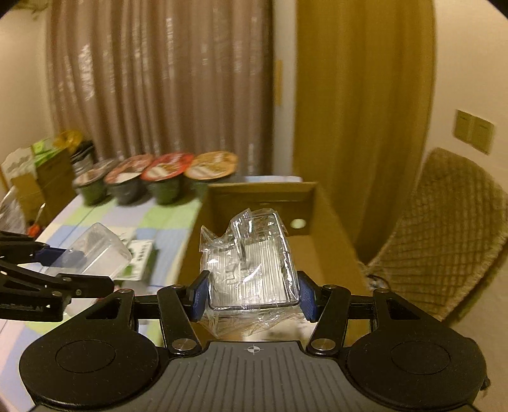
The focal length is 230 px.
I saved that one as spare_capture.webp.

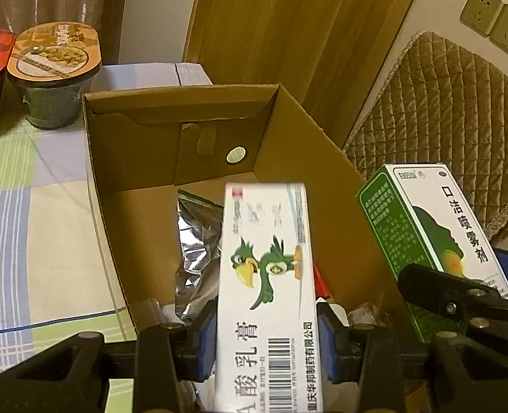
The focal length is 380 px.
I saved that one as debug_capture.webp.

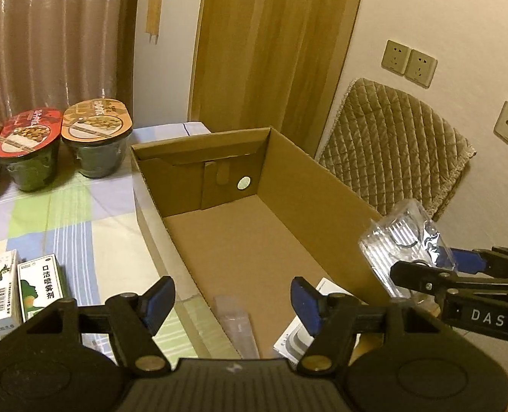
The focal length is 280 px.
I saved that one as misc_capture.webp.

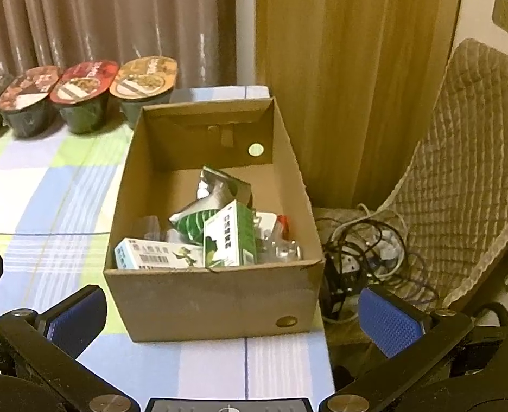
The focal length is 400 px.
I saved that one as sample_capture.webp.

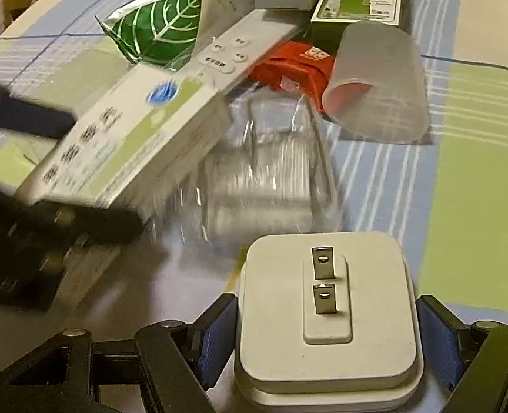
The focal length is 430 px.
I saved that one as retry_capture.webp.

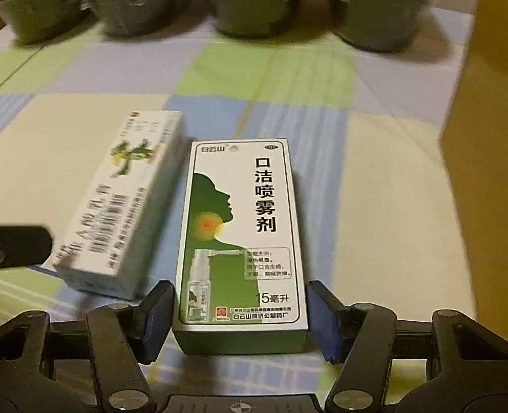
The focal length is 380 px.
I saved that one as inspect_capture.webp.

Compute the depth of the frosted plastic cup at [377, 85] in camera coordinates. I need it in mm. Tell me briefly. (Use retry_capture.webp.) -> Roughly 209 millimeters.
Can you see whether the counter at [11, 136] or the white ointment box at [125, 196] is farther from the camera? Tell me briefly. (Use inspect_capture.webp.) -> the counter
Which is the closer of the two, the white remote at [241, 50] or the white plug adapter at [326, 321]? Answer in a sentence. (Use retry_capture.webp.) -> The white plug adapter sits closer.
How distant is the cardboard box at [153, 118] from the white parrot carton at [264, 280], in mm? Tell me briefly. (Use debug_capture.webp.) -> Just about 264 millimeters.
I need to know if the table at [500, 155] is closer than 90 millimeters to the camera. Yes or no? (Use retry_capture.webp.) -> No.
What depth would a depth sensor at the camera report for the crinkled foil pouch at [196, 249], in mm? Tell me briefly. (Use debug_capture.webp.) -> 342 millimeters from the camera.
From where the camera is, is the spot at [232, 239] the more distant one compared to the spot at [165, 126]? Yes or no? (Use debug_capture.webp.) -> No.
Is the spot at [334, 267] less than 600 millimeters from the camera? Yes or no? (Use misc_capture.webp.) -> Yes.
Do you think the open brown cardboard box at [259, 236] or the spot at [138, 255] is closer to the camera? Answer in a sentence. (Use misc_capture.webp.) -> The nearer one is the spot at [138, 255].
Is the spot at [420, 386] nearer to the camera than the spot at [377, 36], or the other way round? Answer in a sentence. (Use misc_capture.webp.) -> The nearer one is the spot at [420, 386].
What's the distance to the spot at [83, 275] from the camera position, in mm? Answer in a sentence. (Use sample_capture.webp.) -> That's 520 millimeters.
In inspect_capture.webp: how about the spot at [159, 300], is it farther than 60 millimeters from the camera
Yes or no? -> Yes.
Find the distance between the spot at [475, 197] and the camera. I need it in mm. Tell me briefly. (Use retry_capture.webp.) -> Depth: 189 millimeters.
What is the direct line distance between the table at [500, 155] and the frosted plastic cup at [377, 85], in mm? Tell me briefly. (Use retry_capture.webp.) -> Around 74 millimeters, point to point.
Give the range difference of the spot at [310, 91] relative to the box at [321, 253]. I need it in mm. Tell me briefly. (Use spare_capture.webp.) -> About 181 millimeters further away.
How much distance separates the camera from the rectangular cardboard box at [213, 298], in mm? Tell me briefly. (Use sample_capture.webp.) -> Depth: 397 millimeters.
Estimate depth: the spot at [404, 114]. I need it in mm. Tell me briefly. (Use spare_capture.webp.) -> Looks like 625 millimeters.
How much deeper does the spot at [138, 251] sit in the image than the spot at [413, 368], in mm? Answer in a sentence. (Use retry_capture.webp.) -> The spot at [138, 251] is 96 millimeters farther back.
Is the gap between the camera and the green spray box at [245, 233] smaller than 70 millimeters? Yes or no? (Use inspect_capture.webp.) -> No.
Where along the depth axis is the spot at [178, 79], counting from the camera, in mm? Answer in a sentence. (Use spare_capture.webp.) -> The camera is 1295 millimeters from the spot at [178, 79].
